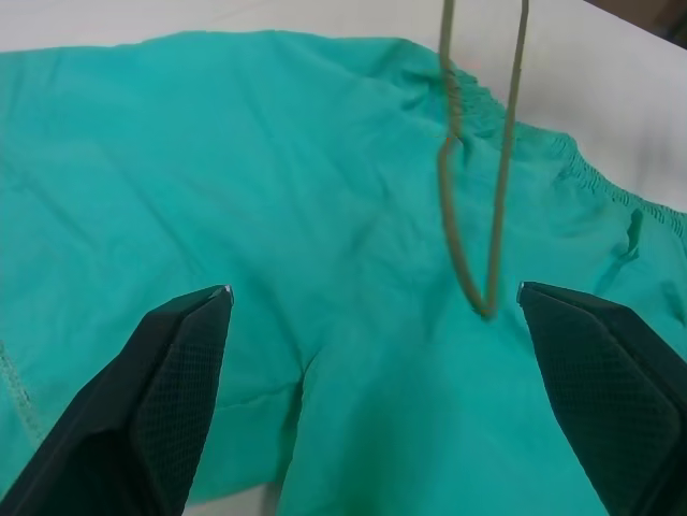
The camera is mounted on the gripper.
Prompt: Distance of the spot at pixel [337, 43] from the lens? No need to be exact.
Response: 0.31 meters.

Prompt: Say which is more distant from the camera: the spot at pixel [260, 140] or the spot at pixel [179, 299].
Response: The spot at pixel [260, 140].

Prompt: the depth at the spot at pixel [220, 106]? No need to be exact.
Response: 0.25 meters.

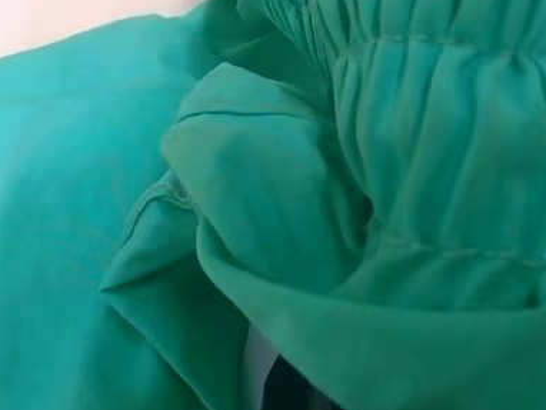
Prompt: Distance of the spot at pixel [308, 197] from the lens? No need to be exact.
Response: 0.07 meters.

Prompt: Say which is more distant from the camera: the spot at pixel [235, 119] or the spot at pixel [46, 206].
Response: The spot at pixel [46, 206].

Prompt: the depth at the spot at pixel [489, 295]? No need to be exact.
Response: 0.06 meters.

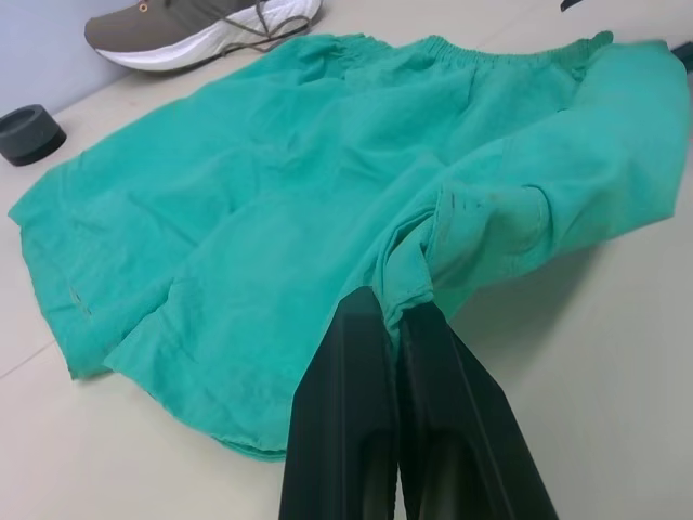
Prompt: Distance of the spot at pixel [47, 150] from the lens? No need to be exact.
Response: 0.47 meters.

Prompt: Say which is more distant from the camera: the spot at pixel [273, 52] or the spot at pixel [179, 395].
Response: The spot at pixel [273, 52].

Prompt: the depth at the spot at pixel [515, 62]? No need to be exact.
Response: 0.29 meters.

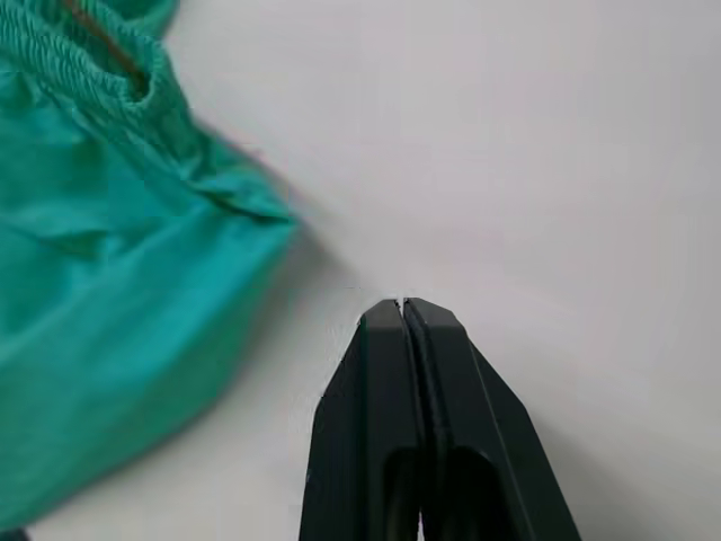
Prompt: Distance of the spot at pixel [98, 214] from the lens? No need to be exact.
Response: 0.17 meters.

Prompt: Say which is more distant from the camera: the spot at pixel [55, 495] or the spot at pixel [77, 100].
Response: The spot at pixel [77, 100].

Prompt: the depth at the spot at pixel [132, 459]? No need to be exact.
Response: 0.15 meters.

